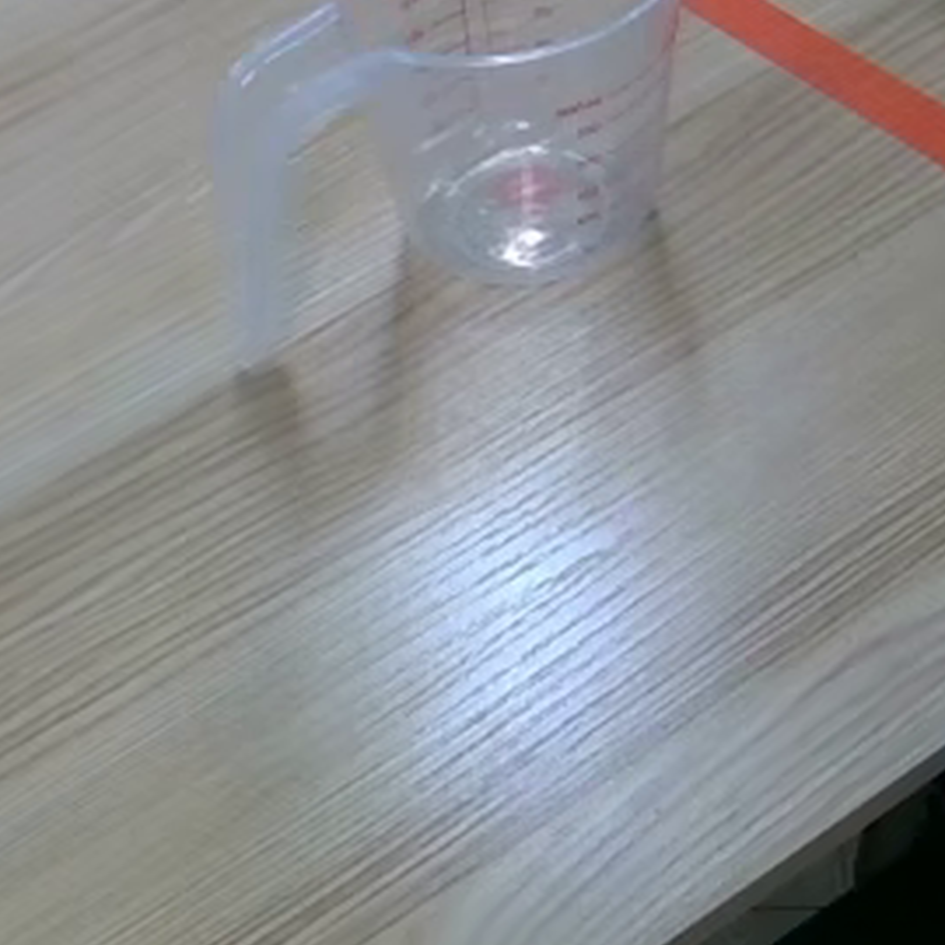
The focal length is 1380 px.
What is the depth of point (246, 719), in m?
0.33
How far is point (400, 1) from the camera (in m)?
0.38
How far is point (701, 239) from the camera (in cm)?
39.1
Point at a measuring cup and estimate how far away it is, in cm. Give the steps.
Pixel: (502, 61)
Opposite edges: (215, 127), (670, 65)
Size in pixels = sqrt((670 - 215)^2 + (127 - 65)^2) = 459 px
Actual size: about 11.4 cm
Distance from the camera = focal length * actual size / size in pixels = 1380 * 11.4 / 459 = 34.3 cm
